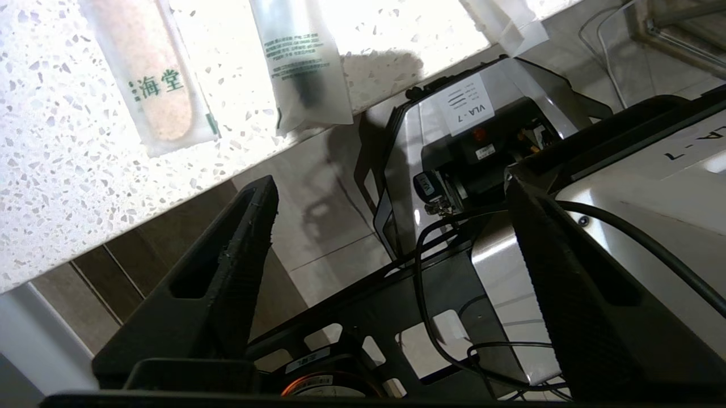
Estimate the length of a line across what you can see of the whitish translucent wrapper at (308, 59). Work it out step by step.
True size ≈ 3.1 cm
Edges: (268, 68), (338, 54)
Size in the image = √((338 − 268)² + (68 − 54)²) = 71 px
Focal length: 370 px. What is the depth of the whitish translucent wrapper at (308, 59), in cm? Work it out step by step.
Distance from the camera = focal length × true size / size in the image = 370 × 3.1 / 71 = 16.2 cm
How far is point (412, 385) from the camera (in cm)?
31.6
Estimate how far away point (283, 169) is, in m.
1.098
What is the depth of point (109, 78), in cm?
17.2
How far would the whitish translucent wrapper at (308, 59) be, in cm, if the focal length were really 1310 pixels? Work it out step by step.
Distance from the camera = focal length × true size / size in the image = 1310 × 3.1 / 71 = 57.2 cm
